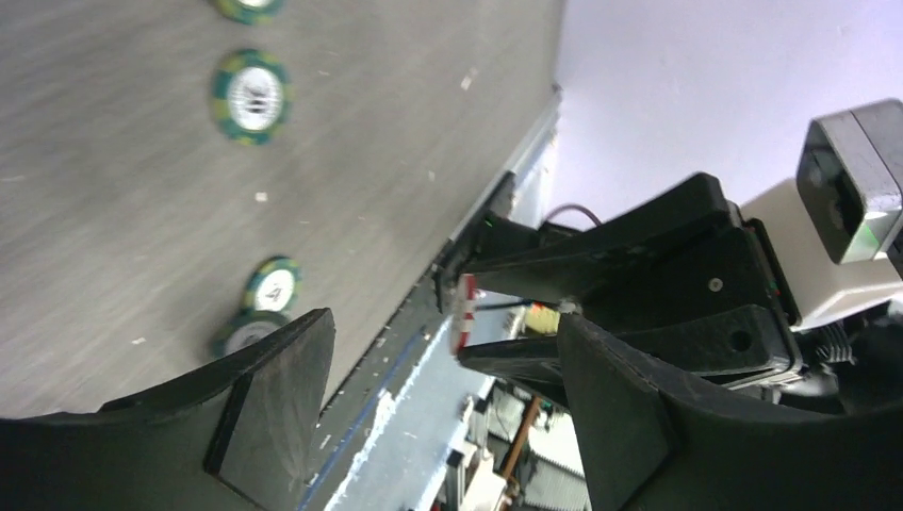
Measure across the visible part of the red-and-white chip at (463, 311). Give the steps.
Actual span ≈ 3.5 cm
Opposite edges: (457, 351), (469, 274)
Span in pixels = √((469 − 457)² + (351 − 274)²) = 78 px
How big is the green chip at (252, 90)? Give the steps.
Actual span ≈ 3.9 cm
Opposite edges: (239, 142), (262, 51)
Span in pixels = √((262 − 239)² + (142 − 51)²) = 94 px
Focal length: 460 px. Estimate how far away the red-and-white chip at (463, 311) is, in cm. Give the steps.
Distance = focal length × actual span ÷ span in pixels = 460 × 3.5 ÷ 78 = 20.6 cm
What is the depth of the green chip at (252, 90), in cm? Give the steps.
Distance = focal length × actual span ÷ span in pixels = 460 × 3.9 ÷ 94 = 19.1 cm
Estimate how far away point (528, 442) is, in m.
3.066
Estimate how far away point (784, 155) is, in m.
0.612
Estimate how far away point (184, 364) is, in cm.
21.1
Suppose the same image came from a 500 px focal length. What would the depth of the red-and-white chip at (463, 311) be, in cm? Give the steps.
Distance = focal length × actual span ÷ span in pixels = 500 × 3.5 ÷ 78 = 22.4 cm
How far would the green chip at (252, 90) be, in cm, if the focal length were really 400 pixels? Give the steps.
Distance = focal length × actual span ÷ span in pixels = 400 × 3.9 ÷ 94 = 16.6 cm
